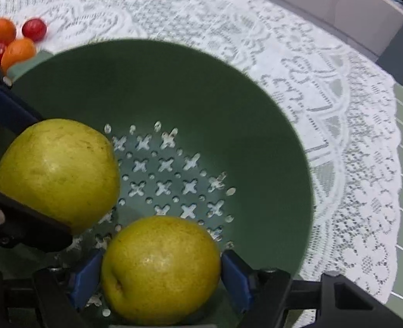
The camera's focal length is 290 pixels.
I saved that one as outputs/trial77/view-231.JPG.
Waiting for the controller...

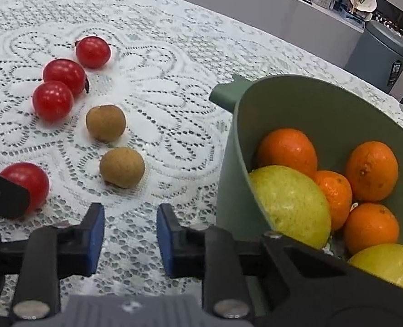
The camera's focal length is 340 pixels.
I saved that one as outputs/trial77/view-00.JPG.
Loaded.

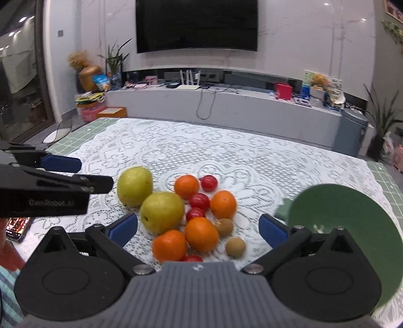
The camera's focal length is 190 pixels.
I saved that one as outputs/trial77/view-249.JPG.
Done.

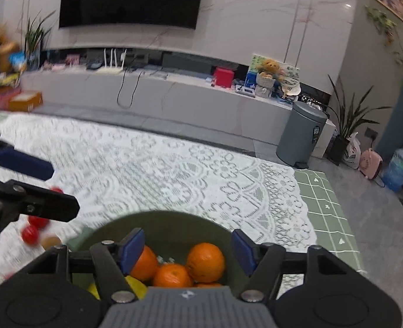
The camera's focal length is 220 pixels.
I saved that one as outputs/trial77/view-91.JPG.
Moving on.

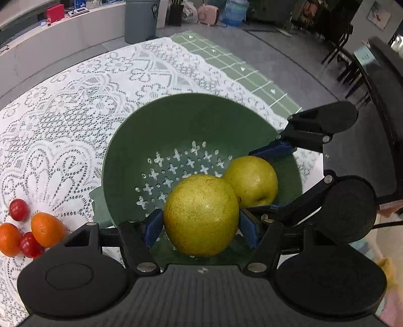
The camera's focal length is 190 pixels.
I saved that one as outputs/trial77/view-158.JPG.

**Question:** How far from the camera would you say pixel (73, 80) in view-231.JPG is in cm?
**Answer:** Close to 19cm.

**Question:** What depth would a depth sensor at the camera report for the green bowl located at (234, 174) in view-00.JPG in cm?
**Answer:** Estimated at 15cm.

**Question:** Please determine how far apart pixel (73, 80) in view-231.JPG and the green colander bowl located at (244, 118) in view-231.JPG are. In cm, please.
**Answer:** Close to 12cm.

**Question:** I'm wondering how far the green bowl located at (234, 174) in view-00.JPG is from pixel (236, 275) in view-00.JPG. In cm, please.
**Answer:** They're about 7cm apart.

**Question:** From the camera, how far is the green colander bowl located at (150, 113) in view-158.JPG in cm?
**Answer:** Looks like 19cm.

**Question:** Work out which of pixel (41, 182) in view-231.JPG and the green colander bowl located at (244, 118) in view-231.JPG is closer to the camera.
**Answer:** I'd say pixel (41, 182) in view-231.JPG.

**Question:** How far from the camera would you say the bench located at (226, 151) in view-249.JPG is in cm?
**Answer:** Roughly 47cm.

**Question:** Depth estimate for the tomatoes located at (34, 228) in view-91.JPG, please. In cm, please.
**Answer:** 23cm or so.

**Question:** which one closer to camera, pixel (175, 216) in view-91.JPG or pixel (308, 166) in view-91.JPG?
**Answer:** Pixel (175, 216) in view-91.JPG is nearer.

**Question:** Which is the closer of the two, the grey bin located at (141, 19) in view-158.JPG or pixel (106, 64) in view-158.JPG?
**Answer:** Pretty sure it's pixel (106, 64) in view-158.JPG.

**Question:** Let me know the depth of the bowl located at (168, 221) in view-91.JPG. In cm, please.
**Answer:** That's 24cm.

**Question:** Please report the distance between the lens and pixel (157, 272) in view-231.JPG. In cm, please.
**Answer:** Approximately 11cm.

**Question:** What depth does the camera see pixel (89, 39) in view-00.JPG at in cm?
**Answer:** 28cm, roughly.

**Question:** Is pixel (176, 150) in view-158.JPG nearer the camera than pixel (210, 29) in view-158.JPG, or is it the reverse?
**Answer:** Closer: pixel (176, 150) in view-158.JPG

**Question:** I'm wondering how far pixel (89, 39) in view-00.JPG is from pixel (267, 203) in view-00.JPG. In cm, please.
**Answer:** 22cm or so.

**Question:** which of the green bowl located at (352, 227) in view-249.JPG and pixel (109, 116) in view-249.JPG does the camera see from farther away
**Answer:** That would be pixel (109, 116) in view-249.JPG.

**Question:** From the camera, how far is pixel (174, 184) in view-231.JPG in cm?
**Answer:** The depth is 23cm.

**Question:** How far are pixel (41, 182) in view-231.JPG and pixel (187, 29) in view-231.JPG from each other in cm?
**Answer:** Around 29cm.

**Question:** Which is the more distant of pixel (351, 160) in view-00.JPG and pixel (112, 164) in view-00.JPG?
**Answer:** That would be pixel (351, 160) in view-00.JPG.

